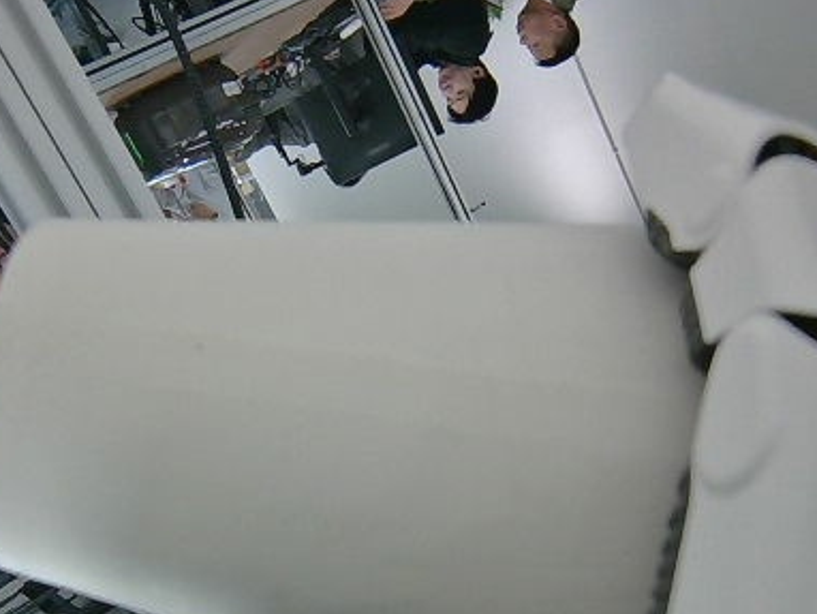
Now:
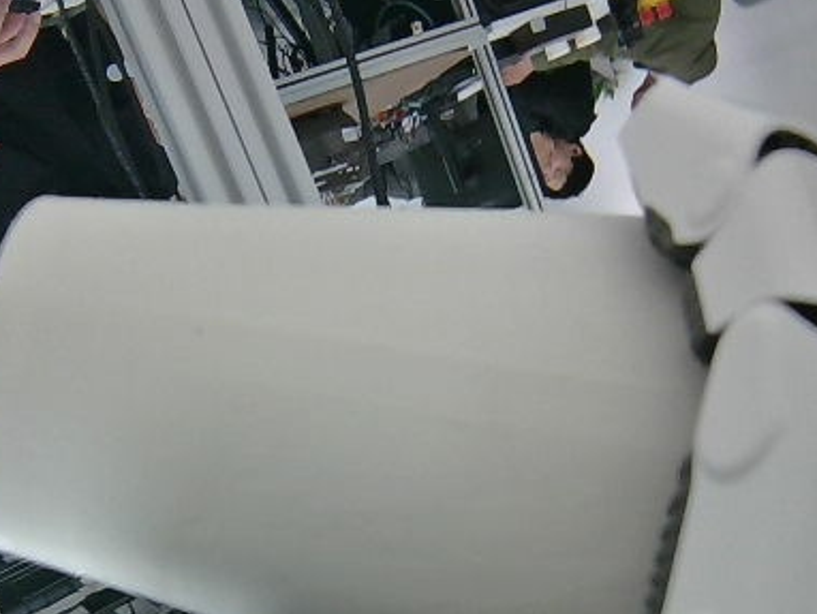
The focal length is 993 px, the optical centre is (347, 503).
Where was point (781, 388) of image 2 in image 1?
moved
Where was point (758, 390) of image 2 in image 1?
moved
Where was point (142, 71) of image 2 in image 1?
out of view
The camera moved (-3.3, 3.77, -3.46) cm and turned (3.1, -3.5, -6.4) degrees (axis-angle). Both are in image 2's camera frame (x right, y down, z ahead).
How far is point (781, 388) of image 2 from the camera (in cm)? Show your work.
In image 1: it moved, so can't triangulate
Depth by eye ~ 8.2 cm
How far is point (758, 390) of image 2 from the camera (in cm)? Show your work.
In image 1: it moved, so can't triangulate
Depth by eye ~ 8.3 cm
